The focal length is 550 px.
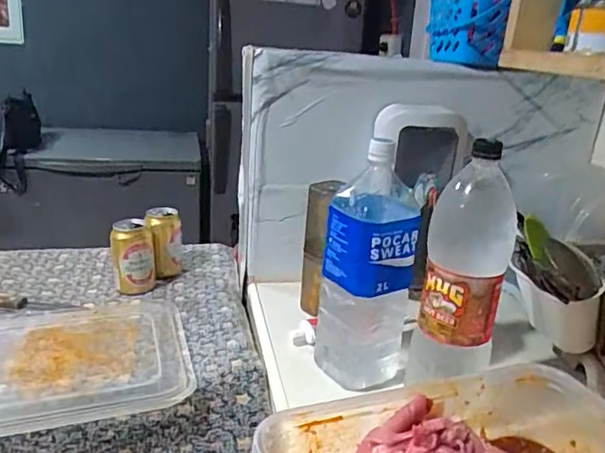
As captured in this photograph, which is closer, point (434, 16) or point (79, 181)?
point (434, 16)

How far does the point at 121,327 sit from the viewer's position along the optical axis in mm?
799

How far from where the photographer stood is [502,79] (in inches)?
36.37

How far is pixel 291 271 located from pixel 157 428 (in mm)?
388

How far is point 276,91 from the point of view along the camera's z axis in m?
0.87

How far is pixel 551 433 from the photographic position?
633mm

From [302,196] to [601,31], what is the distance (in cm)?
52.7

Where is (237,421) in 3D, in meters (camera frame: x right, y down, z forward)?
(-0.080, 0.241, 0.681)

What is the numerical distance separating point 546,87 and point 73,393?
855 mm

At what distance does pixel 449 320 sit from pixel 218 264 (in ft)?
1.79

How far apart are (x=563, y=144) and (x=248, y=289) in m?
0.62

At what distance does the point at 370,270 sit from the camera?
64.2cm

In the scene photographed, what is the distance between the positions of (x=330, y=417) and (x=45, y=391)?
35.5 centimetres

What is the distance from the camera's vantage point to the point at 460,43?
2.986 feet

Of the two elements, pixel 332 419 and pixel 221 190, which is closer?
pixel 332 419

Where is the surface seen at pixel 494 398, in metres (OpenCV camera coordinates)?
(0.211, 0.189, 0.607)

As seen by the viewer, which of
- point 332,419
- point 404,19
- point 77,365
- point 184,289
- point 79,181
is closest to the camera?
point 332,419

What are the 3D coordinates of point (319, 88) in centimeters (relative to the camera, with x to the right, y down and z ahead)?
(2.7, -21.9, 87.9)

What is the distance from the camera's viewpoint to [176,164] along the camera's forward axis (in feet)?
7.09

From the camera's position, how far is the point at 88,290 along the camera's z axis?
92.0 cm

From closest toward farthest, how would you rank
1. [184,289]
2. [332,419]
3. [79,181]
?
[332,419]
[184,289]
[79,181]

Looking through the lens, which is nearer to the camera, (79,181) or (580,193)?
(580,193)

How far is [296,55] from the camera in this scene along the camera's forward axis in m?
0.88
